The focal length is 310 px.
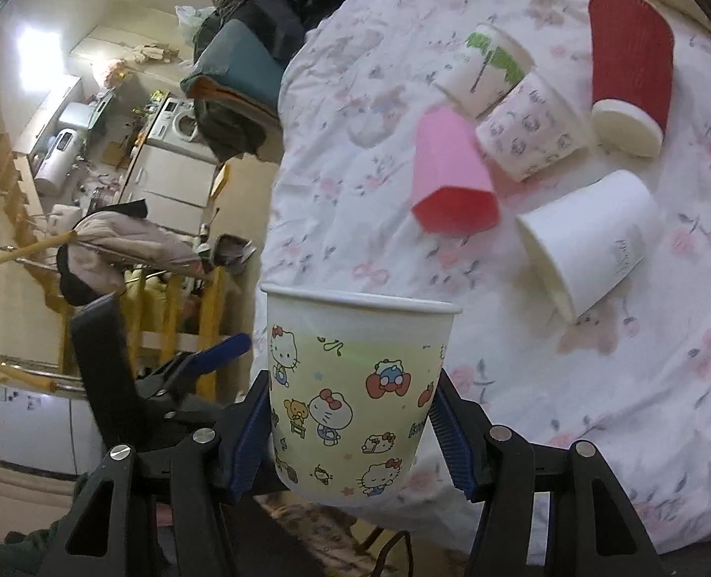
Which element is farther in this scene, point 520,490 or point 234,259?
point 234,259

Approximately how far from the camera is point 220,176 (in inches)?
92.81

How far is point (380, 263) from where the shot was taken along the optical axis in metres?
0.285

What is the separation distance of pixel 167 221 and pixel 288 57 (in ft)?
6.826

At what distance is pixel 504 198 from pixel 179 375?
29.0 centimetres

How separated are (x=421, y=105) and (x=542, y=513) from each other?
0.388 metres

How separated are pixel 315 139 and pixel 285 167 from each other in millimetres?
58

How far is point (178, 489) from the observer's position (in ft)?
0.164

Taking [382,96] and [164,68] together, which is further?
[164,68]

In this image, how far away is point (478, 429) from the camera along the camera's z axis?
0.253 feet

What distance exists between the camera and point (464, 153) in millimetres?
193

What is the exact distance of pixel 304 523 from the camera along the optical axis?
348 millimetres

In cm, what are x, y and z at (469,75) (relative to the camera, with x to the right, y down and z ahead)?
(9.6, -17.9, 19.8)

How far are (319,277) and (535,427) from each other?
0.259 m

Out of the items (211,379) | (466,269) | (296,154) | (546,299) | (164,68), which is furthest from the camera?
(164,68)

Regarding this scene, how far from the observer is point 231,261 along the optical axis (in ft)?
5.170

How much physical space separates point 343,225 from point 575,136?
0.247 meters

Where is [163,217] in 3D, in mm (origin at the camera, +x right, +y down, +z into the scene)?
(-1553, -589, 2076)

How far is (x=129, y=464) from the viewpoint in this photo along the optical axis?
0.054 meters

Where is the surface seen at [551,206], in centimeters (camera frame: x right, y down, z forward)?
(10.6, -4.5, 13.6)

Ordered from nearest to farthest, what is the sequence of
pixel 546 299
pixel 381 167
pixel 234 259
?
pixel 546 299
pixel 381 167
pixel 234 259

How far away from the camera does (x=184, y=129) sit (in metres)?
2.198

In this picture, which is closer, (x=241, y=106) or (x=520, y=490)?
(x=520, y=490)
